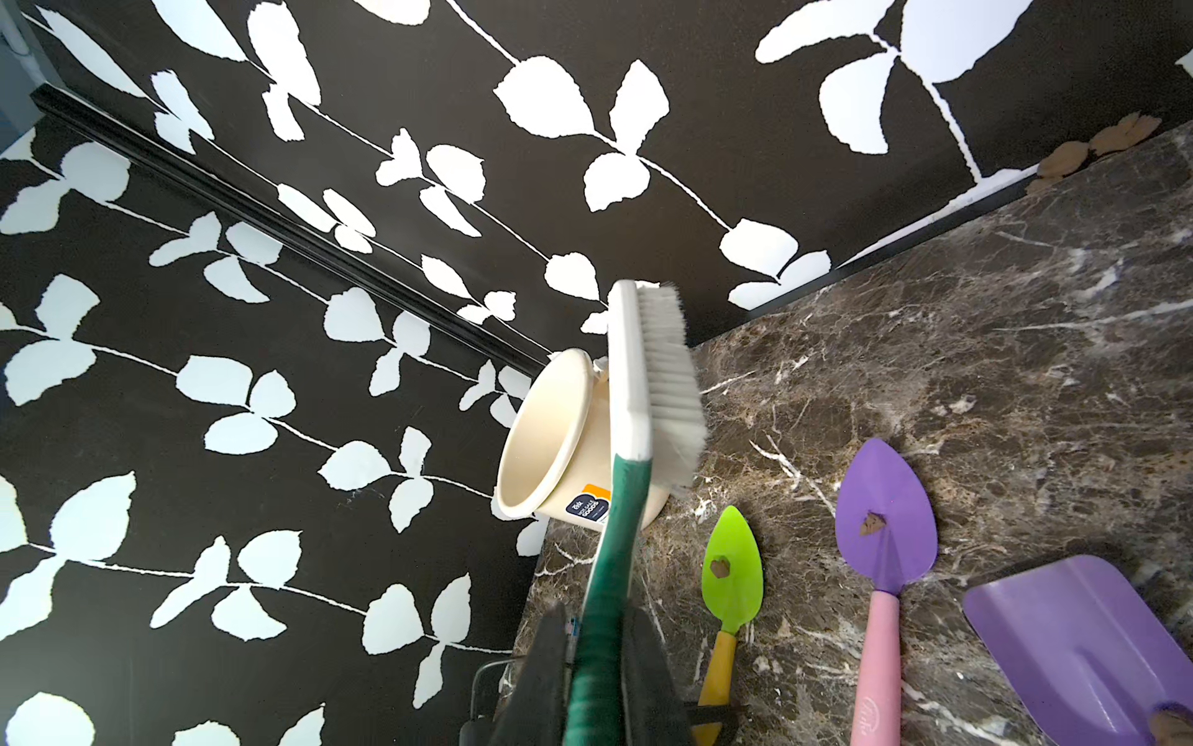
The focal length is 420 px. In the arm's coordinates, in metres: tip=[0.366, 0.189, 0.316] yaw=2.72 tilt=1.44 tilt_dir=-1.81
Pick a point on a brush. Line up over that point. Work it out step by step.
Brush: pixel (629, 400)
Where the gripper would land: (593, 621)
Offset right in the picture: about 0.019 m
Offset up in the picture: about 0.053 m
Picture right, in the arm's axes = (cos(yaw), sin(yaw)) = (cos(2.72), sin(2.72)) = (-0.912, 0.409)
Picture up, in the arm's axes = (-sin(yaw), cos(yaw)) = (-0.409, -0.912)
Move = offset right * picture right + offset up * picture up = 0.019 * (-0.912, 0.409) + 0.053 * (-0.409, -0.912) = (-0.039, -0.041) m
Target = tip + move = (0.366, 0.189) + (-0.039, -0.041) = (0.327, 0.148) m
Length of the move = sqrt((-0.039)^2 + (-0.041)^2) = 0.057 m
Lined up before the move (within 0.02 m)? 0.057 >= 0.02, so no
